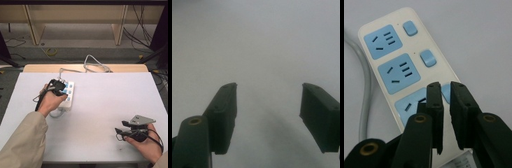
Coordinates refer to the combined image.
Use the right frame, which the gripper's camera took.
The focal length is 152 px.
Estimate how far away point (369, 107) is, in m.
0.171
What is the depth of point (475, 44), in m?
0.193
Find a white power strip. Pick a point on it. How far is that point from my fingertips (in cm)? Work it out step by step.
Where the fingertips would meet: at (446, 92), depth ≈ 11.2 cm
White power strip: at (406, 66), depth ≈ 15.3 cm
Forward = object depth − fingertip depth = 15.3 − 11.2 = 4.1 cm
Right of the fingertips ≈ -3.6 cm
Down from the fingertips ≈ -2.4 cm
Total distance = √(forward² + right² + down²) = √(4.1² + (-3.6)² + (-2.4)²) = 6.0 cm
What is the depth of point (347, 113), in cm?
17.0
